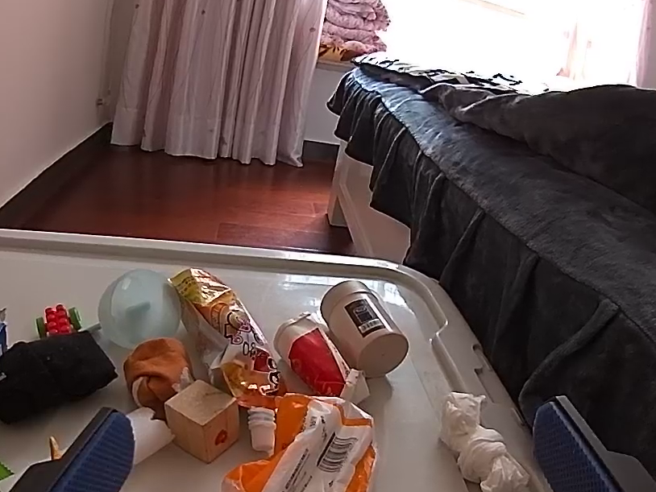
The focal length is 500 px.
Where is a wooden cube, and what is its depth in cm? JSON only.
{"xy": [203, 421], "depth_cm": 28.2}
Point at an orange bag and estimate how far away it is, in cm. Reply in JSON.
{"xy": [304, 481], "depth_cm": 25.2}
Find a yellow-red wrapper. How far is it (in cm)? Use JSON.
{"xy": [226, 331], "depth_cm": 35.3}
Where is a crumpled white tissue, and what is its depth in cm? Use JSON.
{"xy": [476, 447], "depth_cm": 30.3}
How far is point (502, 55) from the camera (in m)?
2.356
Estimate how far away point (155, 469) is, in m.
0.278
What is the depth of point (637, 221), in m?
0.408
